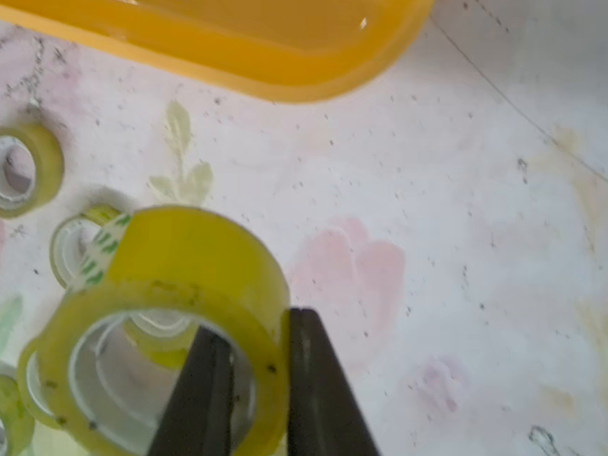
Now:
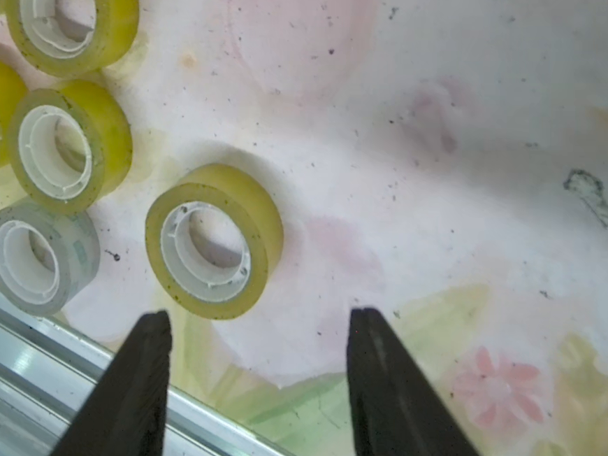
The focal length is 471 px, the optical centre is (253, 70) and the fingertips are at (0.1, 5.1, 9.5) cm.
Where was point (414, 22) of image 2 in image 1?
[423, 319]
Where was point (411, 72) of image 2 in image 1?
[423, 352]
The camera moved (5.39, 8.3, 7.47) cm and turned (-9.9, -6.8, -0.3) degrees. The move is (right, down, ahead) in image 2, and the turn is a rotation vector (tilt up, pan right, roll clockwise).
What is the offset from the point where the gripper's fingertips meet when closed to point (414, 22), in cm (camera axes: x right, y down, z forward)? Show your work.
In image 1: (423, 319)
Lens distortion: small, but non-square pixels can throw off triangulation
Depth ≈ 14.6 cm
Right of the camera = (x - centre x) × depth / focal length = (414 - 253) × 14.6 / 471 = 5.0 cm
Down from the camera = (y - centre y) × depth / focal length = (22 - 70) × 14.6 / 471 = -1.5 cm
From the fingertips = (right, down, depth) - fingertips = (5.0, -1.5, 14.6) - (0.1, 5.1, 9.5) = (4.9, -6.6, 5.1) cm
Between the fingers? no
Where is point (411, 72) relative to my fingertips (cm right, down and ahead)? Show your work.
In image 1: (423, 352)
Lens distortion: small, but non-square pixels can throw off triangulation
Depth ≈ 14.9 cm
Right of the camera = (x - centre x) × depth / focal length = (411 - 253) × 14.9 / 471 = 5.0 cm
Down from the camera = (y - centre y) × depth / focal length = (72 - 70) × 14.9 / 471 = 0.1 cm
From the fingertips = (right, down, depth) - fingertips = (5.0, 0.1, 14.9) - (0.1, 5.1, 9.5) = (4.9, -5.0, 5.4) cm
Between the fingers? no
